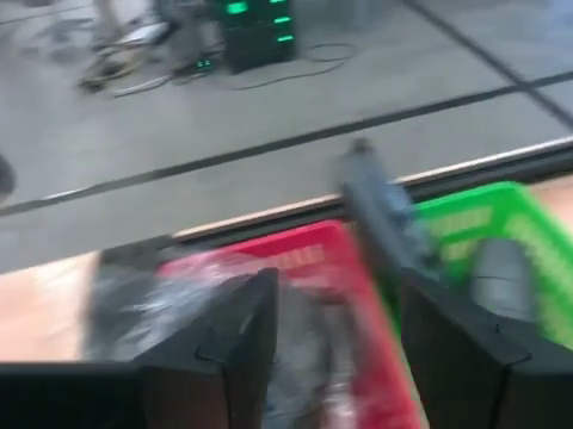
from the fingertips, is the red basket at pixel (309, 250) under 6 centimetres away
No.

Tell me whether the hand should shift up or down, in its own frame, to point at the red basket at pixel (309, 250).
Down.

